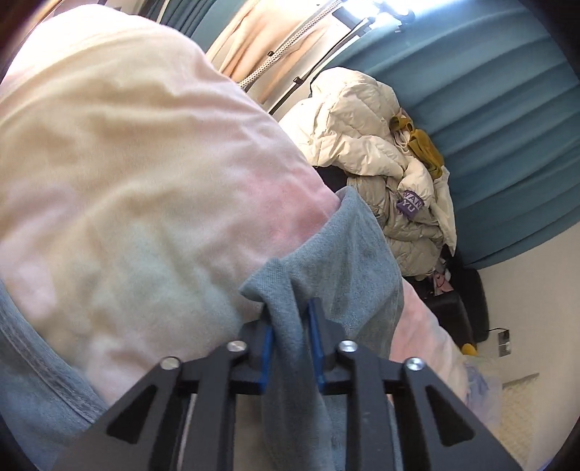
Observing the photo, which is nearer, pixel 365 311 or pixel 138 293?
pixel 138 293

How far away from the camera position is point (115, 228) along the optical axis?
96mm

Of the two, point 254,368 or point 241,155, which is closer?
point 254,368

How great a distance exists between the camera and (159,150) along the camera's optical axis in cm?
11.8

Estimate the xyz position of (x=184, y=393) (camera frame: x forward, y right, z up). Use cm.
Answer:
(6.2, -3.9, -5.4)

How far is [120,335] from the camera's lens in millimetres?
86

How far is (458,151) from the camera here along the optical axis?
841 mm

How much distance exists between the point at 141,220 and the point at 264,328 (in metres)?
0.092

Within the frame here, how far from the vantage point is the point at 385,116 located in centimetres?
68.0

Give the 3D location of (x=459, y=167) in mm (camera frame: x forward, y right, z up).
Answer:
(896, 934, 436)

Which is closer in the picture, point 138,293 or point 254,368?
point 254,368

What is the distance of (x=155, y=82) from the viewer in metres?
0.113

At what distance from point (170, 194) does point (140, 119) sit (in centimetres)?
6.3

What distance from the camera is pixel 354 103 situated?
570mm

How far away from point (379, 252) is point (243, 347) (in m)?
0.187

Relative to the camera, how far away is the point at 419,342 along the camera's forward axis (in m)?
0.280

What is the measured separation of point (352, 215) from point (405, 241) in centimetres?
64.6

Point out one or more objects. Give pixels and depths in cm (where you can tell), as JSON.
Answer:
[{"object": "leg hem", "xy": [290, 289]}, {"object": "bed", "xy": [127, 163], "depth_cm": 10.3}]
